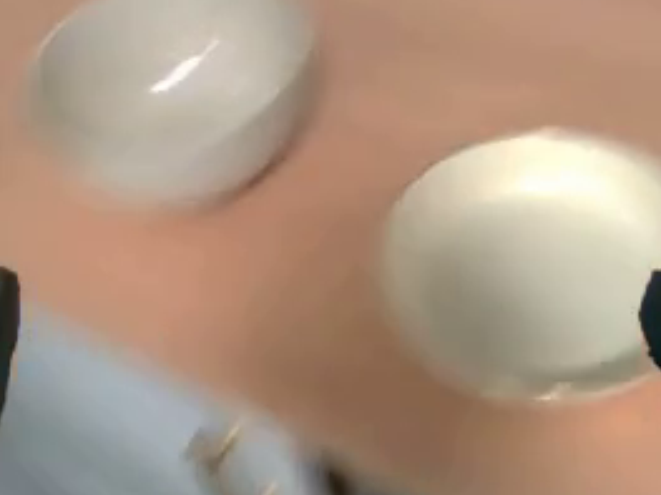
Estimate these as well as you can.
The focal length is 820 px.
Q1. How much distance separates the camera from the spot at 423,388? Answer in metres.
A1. Roughly 0.364m.

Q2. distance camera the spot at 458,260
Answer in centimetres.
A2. Close to 40.2cm.

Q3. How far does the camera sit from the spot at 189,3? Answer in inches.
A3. 19.7in or so.

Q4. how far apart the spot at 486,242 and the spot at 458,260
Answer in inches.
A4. About 0.7in.

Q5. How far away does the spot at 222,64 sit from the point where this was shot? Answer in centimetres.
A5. That's 50.4cm.

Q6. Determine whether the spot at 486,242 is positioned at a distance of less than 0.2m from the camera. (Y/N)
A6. N

